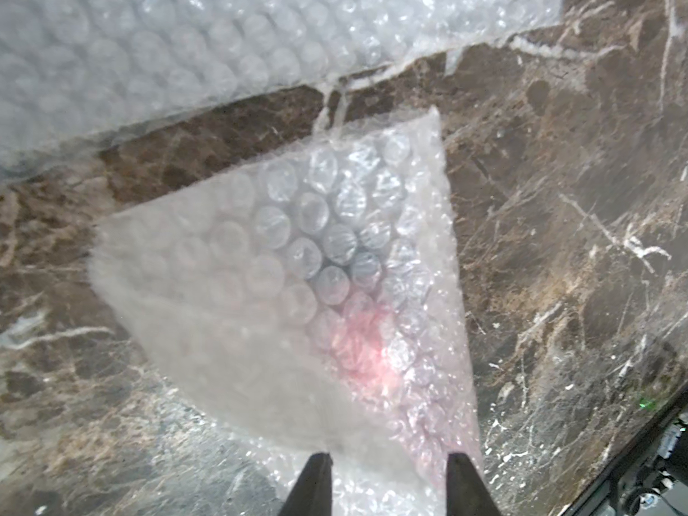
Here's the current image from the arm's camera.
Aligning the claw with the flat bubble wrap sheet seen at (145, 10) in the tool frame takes 70 mm to the left and 99 mm up.
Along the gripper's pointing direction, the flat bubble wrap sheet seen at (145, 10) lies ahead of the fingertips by 65 mm.
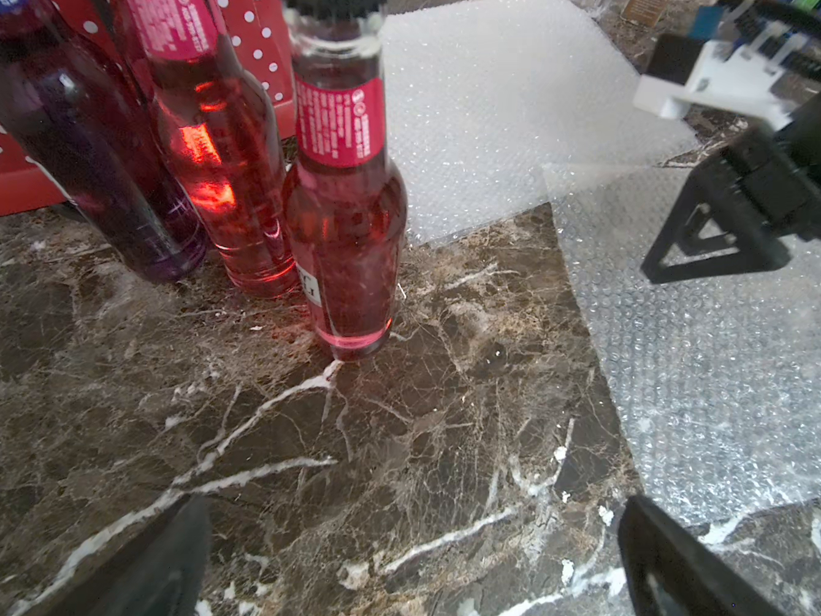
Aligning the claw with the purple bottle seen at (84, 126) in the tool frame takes 147 mm to the left and 64 mm up.
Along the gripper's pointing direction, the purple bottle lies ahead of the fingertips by 132 mm.
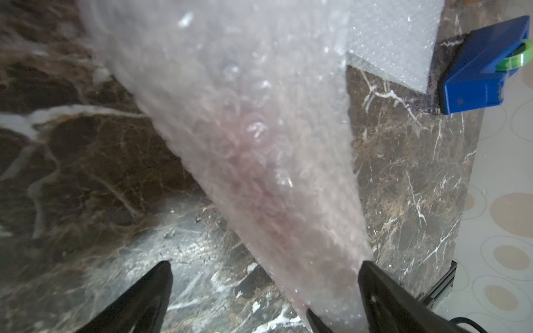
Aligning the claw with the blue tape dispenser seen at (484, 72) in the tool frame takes 325 mm to the right and 80 mm up.
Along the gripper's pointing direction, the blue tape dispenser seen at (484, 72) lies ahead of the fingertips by 240 mm.
